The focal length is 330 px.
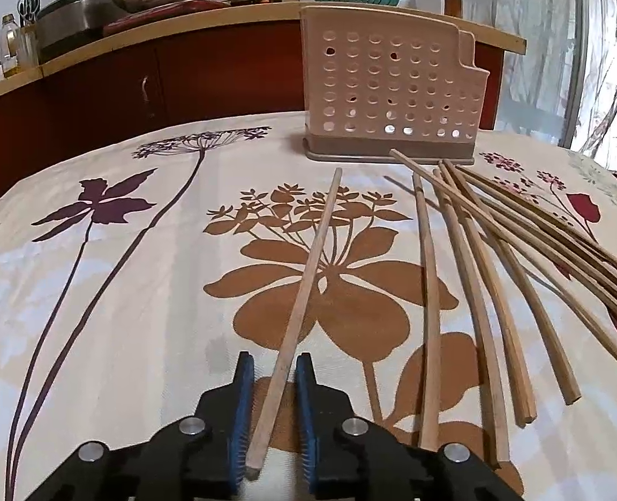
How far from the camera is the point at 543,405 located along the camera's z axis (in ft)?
0.36

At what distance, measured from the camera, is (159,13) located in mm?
590

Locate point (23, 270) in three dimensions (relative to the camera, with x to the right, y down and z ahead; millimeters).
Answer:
(-211, 9, 178)

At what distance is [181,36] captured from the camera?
544 millimetres

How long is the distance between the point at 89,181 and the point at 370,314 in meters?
0.32

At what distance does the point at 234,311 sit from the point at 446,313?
0.10 meters

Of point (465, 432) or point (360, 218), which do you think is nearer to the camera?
point (465, 432)

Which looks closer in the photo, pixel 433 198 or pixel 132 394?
pixel 132 394

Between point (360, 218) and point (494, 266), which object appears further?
point (360, 218)

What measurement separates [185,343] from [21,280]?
0.503ft

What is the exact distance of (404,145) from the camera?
298 mm

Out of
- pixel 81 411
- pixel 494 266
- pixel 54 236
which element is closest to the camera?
pixel 81 411

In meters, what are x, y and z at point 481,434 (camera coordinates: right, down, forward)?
(0.071, 0.070, 0.103)

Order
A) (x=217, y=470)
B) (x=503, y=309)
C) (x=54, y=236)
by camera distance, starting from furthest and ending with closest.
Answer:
(x=54, y=236), (x=503, y=309), (x=217, y=470)

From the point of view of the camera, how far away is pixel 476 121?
0.29 m

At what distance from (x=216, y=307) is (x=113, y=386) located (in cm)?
6.3

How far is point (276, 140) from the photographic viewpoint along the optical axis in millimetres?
349

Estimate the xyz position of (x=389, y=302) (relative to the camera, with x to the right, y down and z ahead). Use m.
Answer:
(0.041, 0.025, 0.160)

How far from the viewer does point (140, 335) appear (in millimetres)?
139

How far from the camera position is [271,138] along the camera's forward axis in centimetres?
35.6

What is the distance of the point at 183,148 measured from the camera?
33.6 cm

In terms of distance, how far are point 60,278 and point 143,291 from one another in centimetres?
7.2

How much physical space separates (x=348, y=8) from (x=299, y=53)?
0.41 m
